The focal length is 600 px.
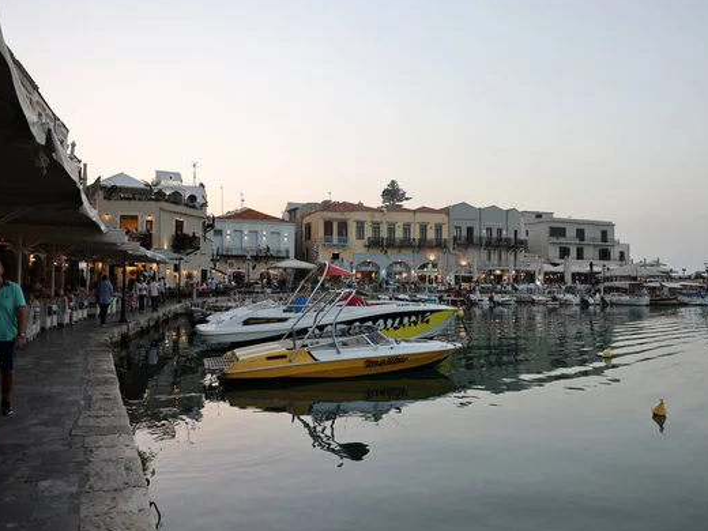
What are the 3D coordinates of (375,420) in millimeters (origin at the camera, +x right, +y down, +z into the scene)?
(407, 2987, 11652)

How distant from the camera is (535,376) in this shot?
1688 centimetres

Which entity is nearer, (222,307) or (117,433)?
(117,433)

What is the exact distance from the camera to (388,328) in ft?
67.1

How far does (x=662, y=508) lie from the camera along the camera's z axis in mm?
7487

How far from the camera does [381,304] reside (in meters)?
21.9

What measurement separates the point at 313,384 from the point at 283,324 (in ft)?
21.3

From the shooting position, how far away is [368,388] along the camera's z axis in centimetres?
1446

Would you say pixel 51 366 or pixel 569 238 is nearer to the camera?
pixel 51 366

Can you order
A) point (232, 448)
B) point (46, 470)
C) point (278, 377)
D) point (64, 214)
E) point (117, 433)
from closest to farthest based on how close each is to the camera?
point (46, 470) < point (117, 433) < point (232, 448) < point (64, 214) < point (278, 377)

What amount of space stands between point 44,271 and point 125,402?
2326 centimetres

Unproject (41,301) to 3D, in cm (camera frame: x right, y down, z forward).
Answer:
(-953, 110, 1831)

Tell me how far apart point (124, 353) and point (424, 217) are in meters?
47.7

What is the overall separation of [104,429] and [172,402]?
5790mm

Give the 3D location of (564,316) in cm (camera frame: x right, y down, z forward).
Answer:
(1481, 359, 4254)

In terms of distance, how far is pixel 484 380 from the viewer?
16.2m

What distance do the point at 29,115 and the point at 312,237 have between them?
2255 inches

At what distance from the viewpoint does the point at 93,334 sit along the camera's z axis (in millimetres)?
17449

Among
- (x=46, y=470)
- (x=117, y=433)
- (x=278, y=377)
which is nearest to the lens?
(x=46, y=470)

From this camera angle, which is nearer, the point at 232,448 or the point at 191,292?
the point at 232,448

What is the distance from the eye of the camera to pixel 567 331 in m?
30.6

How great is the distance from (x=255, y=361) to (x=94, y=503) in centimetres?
929

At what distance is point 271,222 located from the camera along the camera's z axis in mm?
59570
